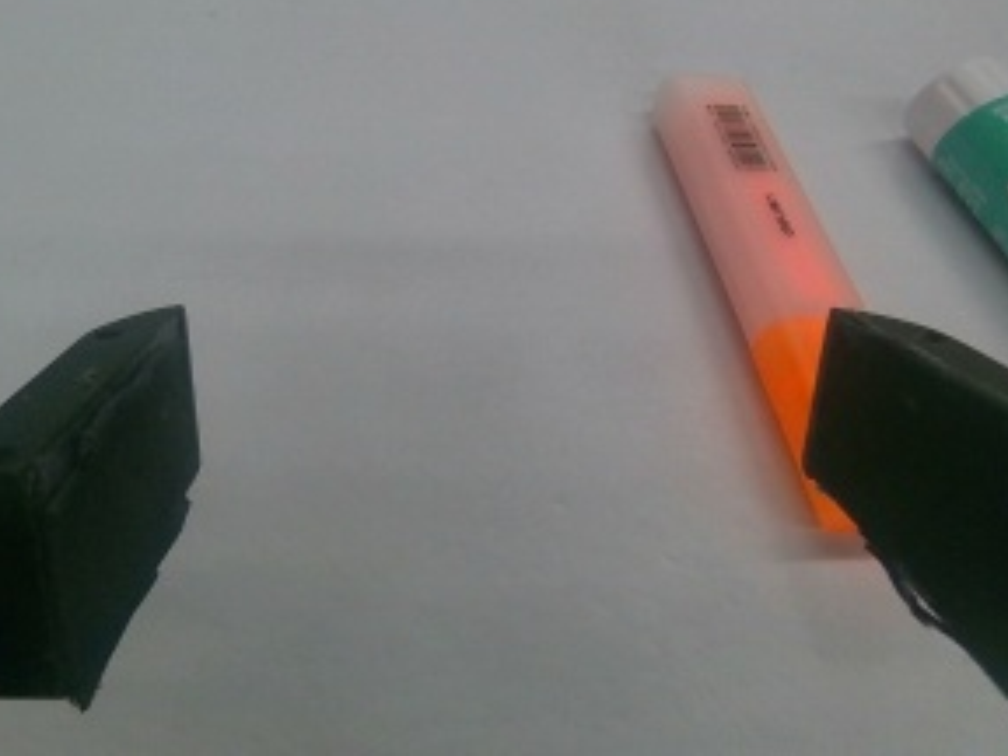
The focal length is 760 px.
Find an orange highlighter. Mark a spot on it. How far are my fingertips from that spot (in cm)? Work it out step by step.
Where the fingertips would meet: at (491, 349), depth ≈ 11.2 cm
Orange highlighter: at (782, 274), depth ≈ 15.6 cm
Ahead = object depth − fingertip depth = 15.6 − 11.2 = 4.4 cm
Right of the fingertips ≈ 6.4 cm
Down from the fingertips ≈ -1.5 cm
Total distance = √(ahead² + right² + down²) = √(4.4² + 6.4² + (-1.5)²) = 7.9 cm
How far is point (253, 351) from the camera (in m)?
0.154
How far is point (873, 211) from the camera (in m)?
0.191
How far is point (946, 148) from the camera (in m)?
0.188
